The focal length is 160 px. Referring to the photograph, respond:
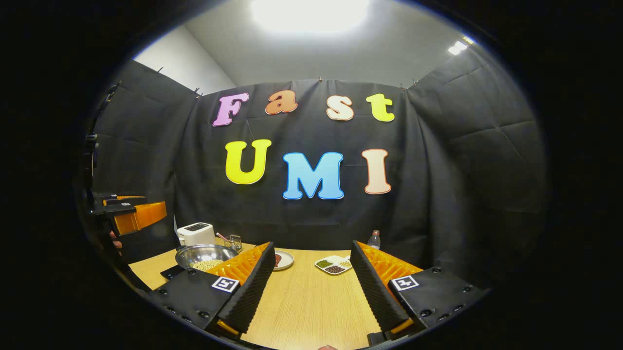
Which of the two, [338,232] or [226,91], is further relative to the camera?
[226,91]

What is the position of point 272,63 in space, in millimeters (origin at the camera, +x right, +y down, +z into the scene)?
(-625, -2039, 1741)

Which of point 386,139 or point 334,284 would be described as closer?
point 334,284

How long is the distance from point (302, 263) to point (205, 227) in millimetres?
554

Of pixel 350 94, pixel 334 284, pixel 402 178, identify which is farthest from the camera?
pixel 350 94

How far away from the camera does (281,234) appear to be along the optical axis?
0.888 metres

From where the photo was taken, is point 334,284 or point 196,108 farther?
point 196,108

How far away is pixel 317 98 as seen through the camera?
39.11 inches

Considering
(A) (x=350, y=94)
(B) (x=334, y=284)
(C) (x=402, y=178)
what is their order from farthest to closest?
(A) (x=350, y=94)
(C) (x=402, y=178)
(B) (x=334, y=284)

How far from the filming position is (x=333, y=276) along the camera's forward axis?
543 mm

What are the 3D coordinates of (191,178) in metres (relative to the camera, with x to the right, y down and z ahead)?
(-0.925, -0.003, 0.937)

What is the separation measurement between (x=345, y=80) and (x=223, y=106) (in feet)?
3.403

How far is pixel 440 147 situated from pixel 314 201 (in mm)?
821

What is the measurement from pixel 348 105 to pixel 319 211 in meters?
0.837

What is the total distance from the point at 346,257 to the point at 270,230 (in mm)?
481

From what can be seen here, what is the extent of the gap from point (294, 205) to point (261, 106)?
841mm

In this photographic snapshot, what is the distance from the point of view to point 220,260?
0.477 metres

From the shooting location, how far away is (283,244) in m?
0.879

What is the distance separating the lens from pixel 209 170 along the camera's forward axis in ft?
3.095

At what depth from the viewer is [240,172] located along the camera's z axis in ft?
3.026

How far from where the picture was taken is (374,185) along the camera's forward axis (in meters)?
0.881

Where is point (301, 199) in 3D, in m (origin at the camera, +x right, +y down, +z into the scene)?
(-0.063, 0.137, 0.906)

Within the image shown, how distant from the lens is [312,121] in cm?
96.3
